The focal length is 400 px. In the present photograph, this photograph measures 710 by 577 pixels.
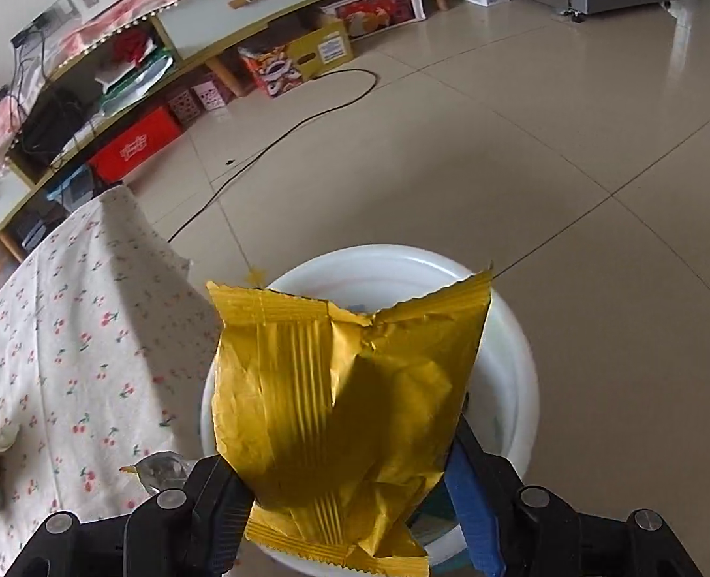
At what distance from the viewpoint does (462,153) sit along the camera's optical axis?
0.719 m

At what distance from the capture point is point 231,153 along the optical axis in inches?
36.19

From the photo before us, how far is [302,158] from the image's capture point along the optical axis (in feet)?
2.713

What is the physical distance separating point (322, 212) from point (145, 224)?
1.068 ft

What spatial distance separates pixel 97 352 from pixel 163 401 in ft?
0.287

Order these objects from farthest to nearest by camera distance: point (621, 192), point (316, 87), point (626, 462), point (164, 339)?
point (316, 87), point (621, 192), point (626, 462), point (164, 339)

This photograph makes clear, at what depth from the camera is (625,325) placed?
0.473m

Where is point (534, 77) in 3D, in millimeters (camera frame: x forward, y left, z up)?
(816, -433, 524)

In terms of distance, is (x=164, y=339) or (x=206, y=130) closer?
(x=164, y=339)

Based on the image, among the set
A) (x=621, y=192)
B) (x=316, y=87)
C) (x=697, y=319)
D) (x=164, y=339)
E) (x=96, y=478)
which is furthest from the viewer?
(x=316, y=87)

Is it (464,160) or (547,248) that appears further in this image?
(464,160)

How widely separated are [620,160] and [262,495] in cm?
81.4

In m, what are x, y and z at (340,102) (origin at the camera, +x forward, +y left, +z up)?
(0.917, 0.034, 0.458)

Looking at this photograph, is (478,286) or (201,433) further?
(201,433)

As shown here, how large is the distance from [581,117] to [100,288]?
0.896 m

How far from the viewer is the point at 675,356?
427 millimetres

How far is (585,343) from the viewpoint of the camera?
47.8cm

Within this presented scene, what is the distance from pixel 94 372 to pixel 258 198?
598mm

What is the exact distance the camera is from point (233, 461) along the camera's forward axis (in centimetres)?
8.9

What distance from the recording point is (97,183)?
2.929 ft

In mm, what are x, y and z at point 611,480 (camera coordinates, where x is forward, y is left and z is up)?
(378, -317, -228)

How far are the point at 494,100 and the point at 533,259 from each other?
439 millimetres

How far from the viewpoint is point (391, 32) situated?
3.608 feet
